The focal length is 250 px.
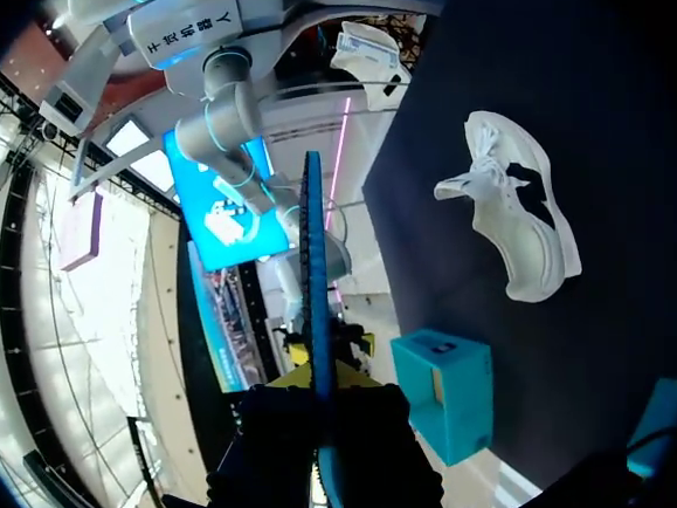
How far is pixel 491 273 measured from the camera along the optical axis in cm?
42.5

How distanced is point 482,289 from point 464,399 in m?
0.244

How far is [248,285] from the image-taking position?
6.613 m

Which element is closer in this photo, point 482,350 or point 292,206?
point 482,350

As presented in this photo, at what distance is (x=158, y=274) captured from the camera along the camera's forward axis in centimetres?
476.2

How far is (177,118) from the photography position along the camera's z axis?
85.76 inches

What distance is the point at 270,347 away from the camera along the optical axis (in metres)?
6.410

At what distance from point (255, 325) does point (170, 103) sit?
19.019 feet

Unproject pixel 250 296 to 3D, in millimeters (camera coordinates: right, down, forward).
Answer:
(-2448, 1183, 6546)

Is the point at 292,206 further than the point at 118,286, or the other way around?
the point at 118,286

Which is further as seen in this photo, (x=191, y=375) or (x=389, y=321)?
(x=191, y=375)

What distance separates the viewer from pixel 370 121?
264.6 cm

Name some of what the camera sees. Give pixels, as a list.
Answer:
- insole (316,285)

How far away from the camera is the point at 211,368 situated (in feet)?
17.937

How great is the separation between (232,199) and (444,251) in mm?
1350

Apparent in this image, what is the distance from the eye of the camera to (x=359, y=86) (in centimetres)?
174.0

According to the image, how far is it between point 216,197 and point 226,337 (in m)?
5.587

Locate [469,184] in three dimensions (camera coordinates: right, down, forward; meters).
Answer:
(0.147, -0.079, 0.242)
